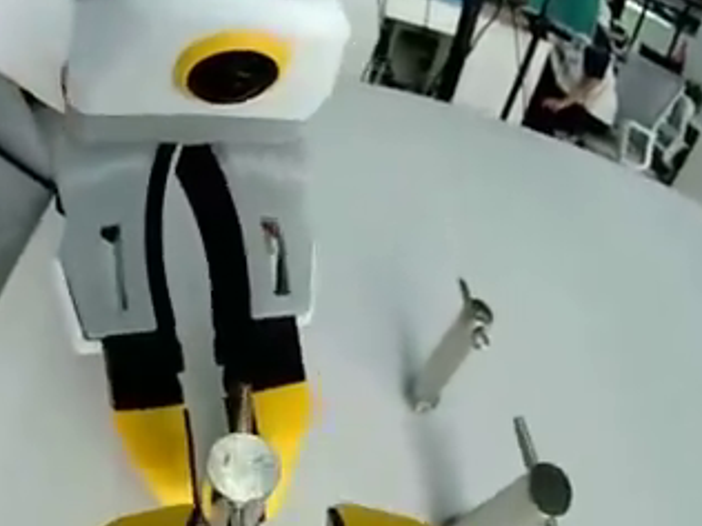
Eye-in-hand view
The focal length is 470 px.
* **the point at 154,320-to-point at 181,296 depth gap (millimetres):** 103
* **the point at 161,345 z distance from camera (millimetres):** 123
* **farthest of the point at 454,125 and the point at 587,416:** point at 454,125
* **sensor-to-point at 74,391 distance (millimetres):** 168
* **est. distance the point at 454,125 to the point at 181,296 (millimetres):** 406
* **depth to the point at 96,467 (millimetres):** 149
